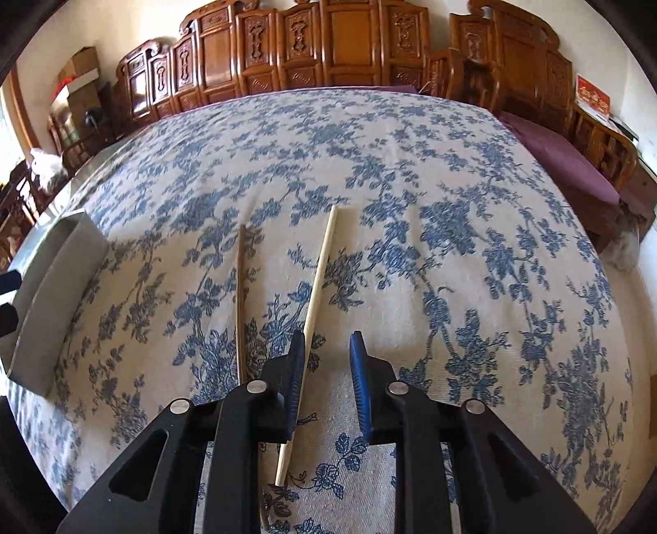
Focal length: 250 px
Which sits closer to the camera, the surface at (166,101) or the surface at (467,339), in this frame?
the surface at (467,339)
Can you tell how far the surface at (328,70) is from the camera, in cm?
88.2 cm
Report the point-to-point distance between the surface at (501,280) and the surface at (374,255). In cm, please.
9.6 cm
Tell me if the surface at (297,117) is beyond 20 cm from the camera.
yes
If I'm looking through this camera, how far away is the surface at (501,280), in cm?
15.0 cm
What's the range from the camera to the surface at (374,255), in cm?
17.1 cm
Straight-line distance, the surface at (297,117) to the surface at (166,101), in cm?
145.5 cm
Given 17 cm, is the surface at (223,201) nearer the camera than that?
no
